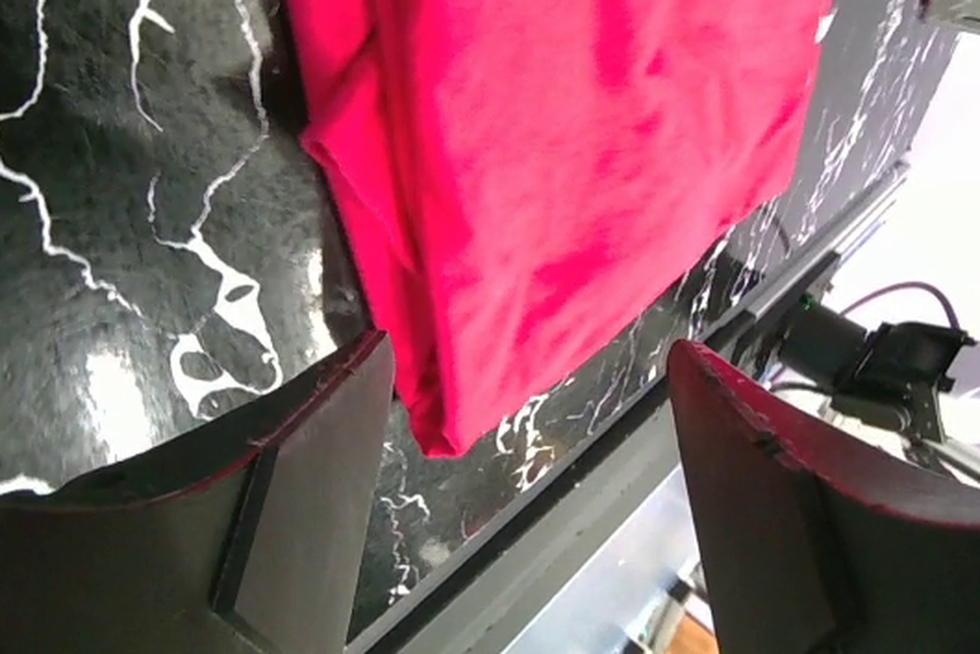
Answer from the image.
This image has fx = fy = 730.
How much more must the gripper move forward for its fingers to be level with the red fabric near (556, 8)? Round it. It's 0.07 m.
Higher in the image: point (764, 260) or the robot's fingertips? Point (764, 260) is higher in the image.
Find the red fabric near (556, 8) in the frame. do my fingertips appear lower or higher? In the frame, the fingertips appear lower than the red fabric near (556, 8).
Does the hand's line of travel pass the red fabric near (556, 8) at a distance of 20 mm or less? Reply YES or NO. NO
